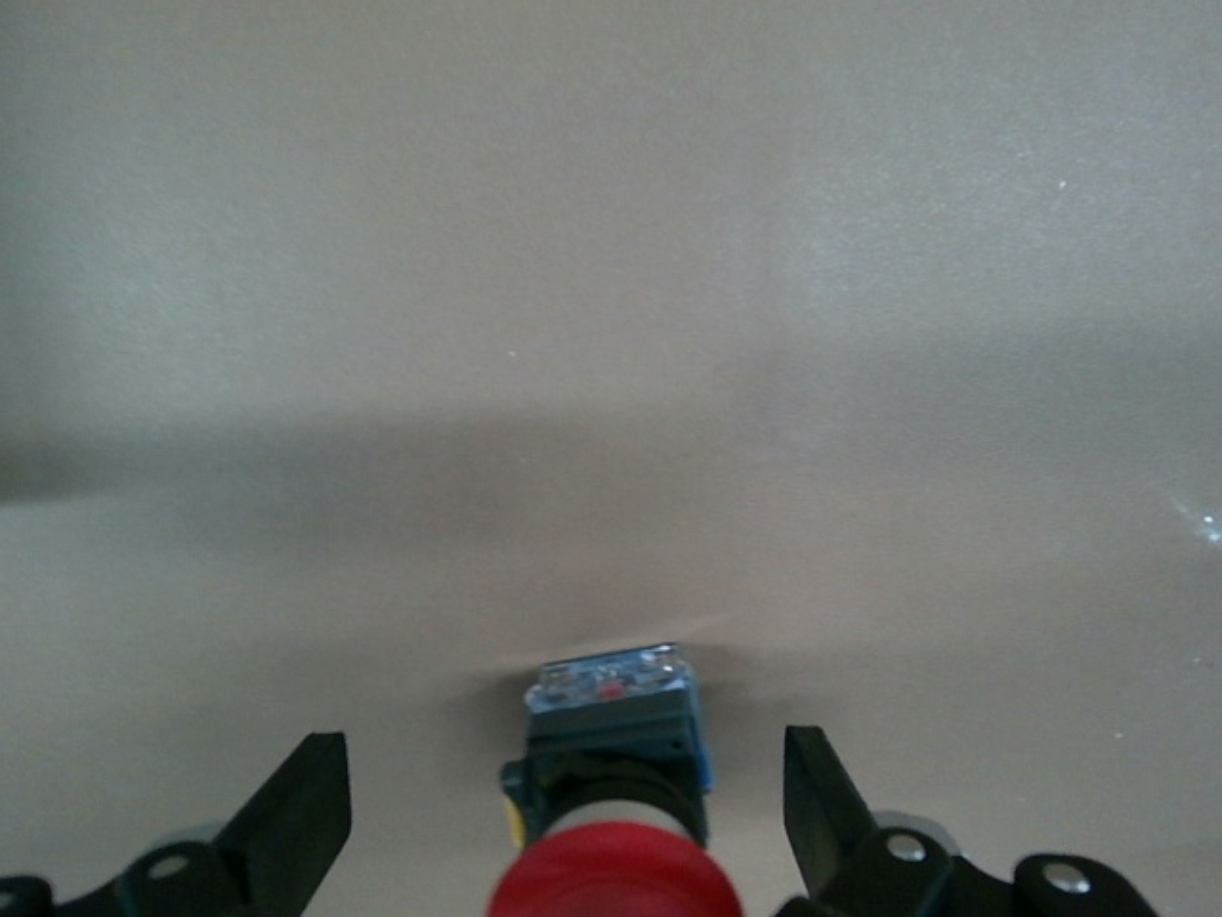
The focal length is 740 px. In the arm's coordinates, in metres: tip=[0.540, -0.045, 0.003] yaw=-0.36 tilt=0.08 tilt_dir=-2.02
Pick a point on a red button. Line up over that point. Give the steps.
Red button: at (617, 883)
Where the gripper would land: (570, 746)
Error right in the picture ≈ 0.011 m
Error up in the picture ≈ 0.011 m, ignoring height (the point only appears below the landing spot because of the viewpoint)
Picture right, in the arm's axes = (cos(yaw), sin(yaw)) = (cos(-0.36), sin(-0.36)) = (0.936, -0.352)
Picture up, in the arm's axes = (-sin(yaw), cos(yaw)) = (0.352, 0.936)
Move = error right × picture right + error up × picture up = 0.011 × (0.936, -0.352) + 0.011 × (0.352, 0.936) = (0.014, 0.006) m
Target = tip + move = (0.540, -0.045) + (0.014, 0.006) = (0.554, -0.039) m
Distance to move = √(0.014² + 0.006²) = 0.015 m
Lined up before the move (within 0.02 m)? 0.015 < 0.02, so yes
